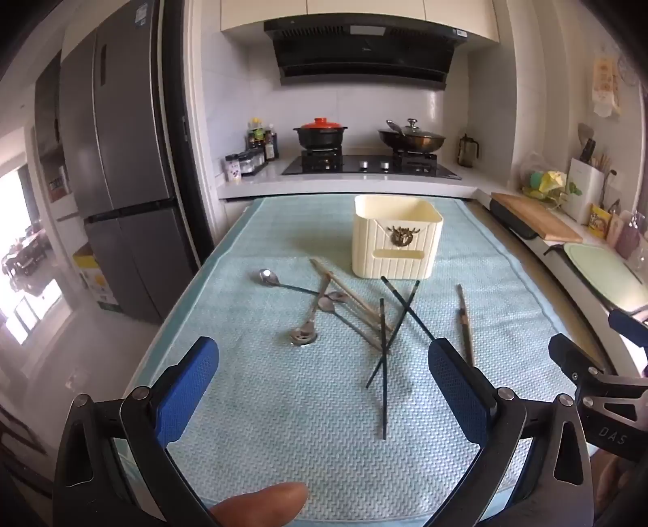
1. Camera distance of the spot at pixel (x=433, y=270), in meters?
0.501 m
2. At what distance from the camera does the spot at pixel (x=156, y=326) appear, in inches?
53.9 in
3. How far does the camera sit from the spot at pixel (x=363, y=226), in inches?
16.7 in
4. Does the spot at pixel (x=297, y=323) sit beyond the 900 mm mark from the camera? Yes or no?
no
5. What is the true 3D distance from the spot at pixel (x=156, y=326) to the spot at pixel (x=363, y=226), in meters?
1.571 m
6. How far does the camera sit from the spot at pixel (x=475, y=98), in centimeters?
96.4 cm
